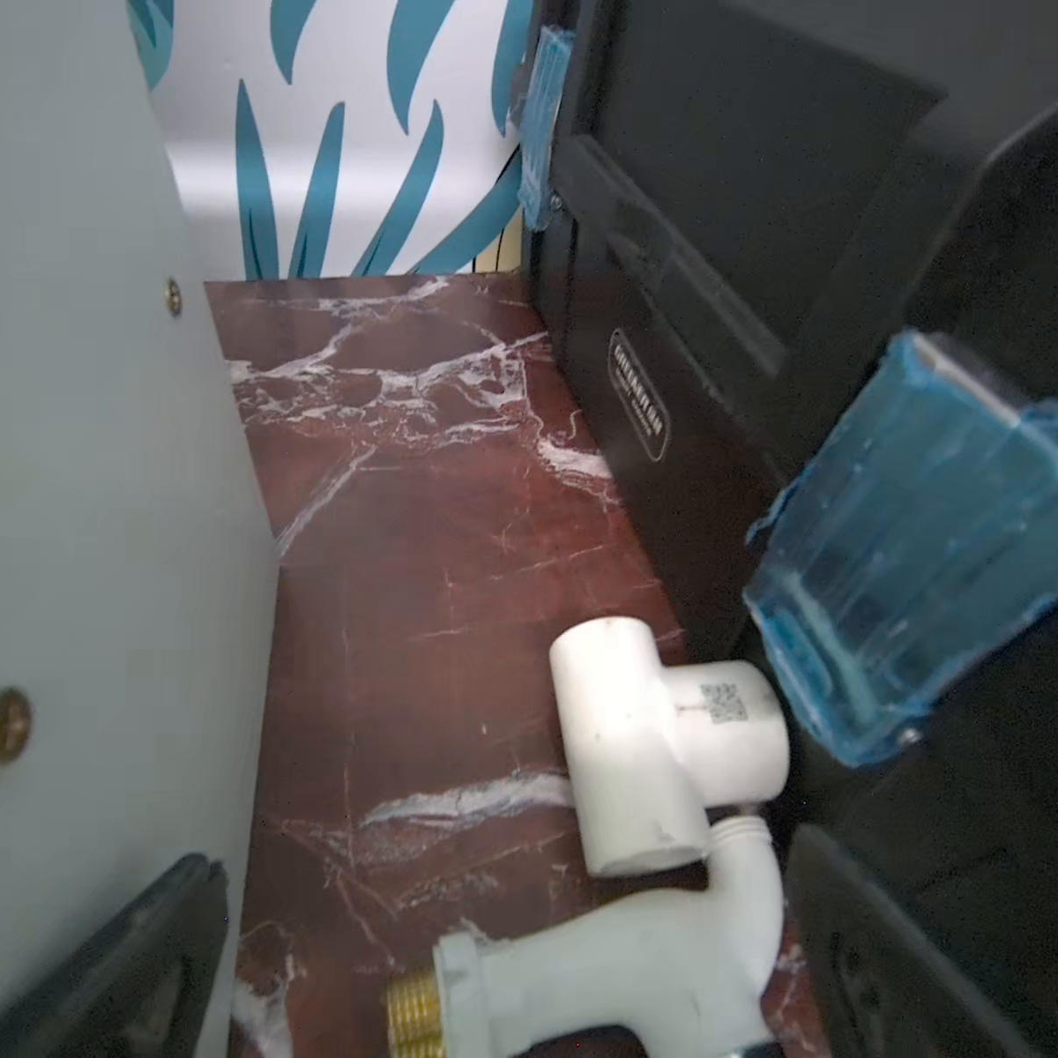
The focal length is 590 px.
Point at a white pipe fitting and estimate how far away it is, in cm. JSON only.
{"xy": [658, 964], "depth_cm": 14.1}
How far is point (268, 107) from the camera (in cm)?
35.3
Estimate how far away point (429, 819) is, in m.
0.178
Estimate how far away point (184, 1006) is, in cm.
8.5
